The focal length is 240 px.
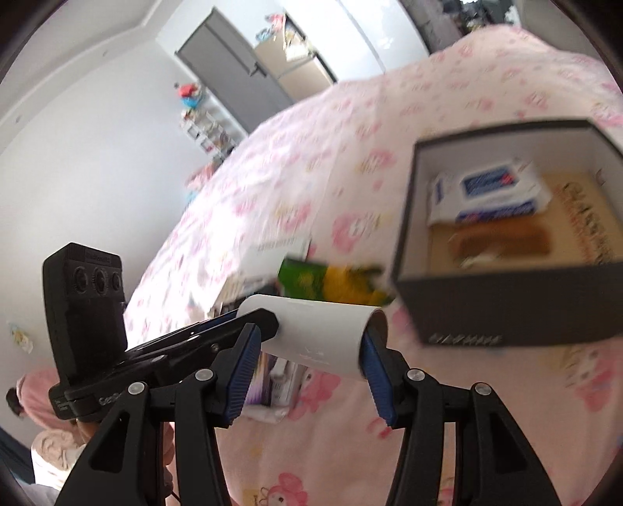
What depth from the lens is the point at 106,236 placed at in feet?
5.33

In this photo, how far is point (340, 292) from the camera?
28.2cm

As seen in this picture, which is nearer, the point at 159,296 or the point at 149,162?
the point at 159,296

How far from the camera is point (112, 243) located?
168.7 cm

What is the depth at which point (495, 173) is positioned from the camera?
221 mm

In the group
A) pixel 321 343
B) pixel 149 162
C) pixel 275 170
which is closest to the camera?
pixel 321 343

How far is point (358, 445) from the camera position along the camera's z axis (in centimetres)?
17.9

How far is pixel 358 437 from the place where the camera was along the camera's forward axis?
18.5cm

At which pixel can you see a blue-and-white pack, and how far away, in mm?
(487, 191), 220 mm

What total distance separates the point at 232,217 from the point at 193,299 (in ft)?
0.86

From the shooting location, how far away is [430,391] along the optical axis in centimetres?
6.4

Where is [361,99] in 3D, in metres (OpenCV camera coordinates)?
(0.198, -0.616, 0.717)

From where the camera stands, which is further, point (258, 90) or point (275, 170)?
point (258, 90)

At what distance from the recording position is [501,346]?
6.49 inches

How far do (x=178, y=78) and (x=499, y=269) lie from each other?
11.110ft

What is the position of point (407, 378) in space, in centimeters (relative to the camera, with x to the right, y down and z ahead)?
(3.5, 4.0, 7.2)

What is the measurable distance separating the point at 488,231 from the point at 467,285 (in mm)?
130

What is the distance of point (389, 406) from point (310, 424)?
0.20 m
